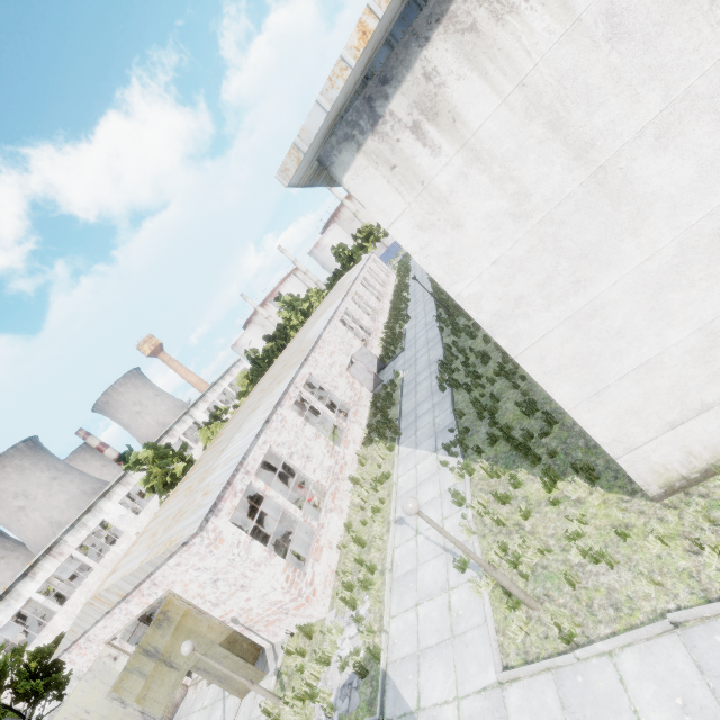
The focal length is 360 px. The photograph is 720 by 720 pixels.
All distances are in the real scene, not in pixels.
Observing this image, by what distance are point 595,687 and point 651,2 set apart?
8721mm

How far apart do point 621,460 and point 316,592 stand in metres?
9.94

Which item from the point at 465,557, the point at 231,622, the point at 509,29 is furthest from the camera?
the point at 231,622

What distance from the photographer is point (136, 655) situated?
1059 cm

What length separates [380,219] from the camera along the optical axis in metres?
4.97

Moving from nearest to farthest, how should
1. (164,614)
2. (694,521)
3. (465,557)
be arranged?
1. (694,521)
2. (465,557)
3. (164,614)

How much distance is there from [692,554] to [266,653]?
13158 millimetres

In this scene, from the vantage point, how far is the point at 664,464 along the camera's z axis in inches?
237

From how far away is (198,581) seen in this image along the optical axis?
11.5 metres

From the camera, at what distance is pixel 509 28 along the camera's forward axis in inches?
155

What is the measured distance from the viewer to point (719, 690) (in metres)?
4.45

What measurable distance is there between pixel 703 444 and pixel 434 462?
7715 millimetres

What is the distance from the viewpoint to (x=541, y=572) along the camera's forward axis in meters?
7.13

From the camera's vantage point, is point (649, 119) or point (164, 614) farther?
point (164, 614)

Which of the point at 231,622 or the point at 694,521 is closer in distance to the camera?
the point at 694,521

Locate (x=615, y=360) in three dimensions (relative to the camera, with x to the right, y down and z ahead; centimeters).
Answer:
(382, 1, 538)

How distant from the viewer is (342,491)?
1559cm

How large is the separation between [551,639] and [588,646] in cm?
73

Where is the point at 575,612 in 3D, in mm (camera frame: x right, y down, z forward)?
(3717, 4357, 6211)

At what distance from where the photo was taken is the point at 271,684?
1098cm

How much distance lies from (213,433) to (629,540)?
32.9 m

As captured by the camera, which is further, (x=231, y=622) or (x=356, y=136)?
(x=231, y=622)

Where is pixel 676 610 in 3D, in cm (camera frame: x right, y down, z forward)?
(461, 365, 525)
